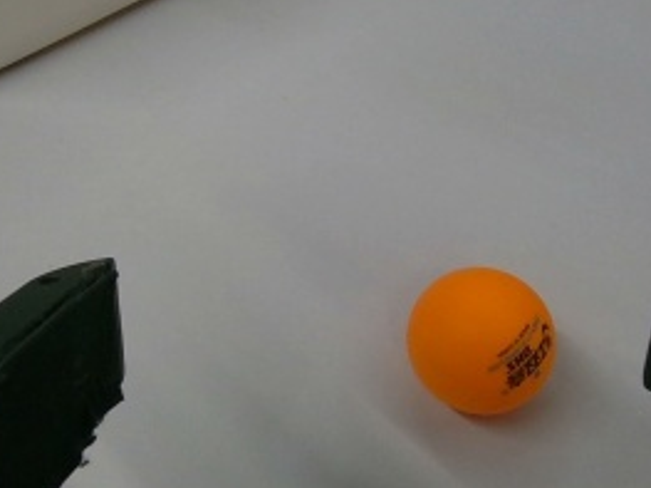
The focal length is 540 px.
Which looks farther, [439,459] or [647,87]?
[647,87]

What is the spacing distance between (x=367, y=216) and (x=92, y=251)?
0.341ft

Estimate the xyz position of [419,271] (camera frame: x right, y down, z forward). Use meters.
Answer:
(0.032, 0.009, 0.185)

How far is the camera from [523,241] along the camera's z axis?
0.189 meters

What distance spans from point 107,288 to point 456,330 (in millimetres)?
91

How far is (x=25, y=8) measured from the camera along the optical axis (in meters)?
0.264

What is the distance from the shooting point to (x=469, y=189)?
0.677ft

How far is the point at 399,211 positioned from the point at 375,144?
3.8cm

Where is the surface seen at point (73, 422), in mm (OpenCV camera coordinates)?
(-30, 22, 65)

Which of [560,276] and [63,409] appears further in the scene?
[560,276]

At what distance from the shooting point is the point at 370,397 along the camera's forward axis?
0.522ft

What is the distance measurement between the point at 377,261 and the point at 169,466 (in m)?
0.092

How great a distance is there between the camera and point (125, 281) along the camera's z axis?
0.630 feet

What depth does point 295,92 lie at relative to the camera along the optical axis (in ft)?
0.826

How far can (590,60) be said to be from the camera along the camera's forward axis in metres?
0.249

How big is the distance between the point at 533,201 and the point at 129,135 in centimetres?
17.4

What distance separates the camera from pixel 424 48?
266 millimetres

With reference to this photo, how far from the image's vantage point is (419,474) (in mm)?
145

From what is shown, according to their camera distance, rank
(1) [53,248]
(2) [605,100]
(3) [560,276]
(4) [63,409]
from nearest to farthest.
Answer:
(4) [63,409] → (3) [560,276] → (1) [53,248] → (2) [605,100]

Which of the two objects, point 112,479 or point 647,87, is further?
point 647,87

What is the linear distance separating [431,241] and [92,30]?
23.4 cm

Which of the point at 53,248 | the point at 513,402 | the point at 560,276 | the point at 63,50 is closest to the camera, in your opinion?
the point at 513,402

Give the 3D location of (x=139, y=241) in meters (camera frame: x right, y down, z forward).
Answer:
(-0.070, -0.001, 0.203)
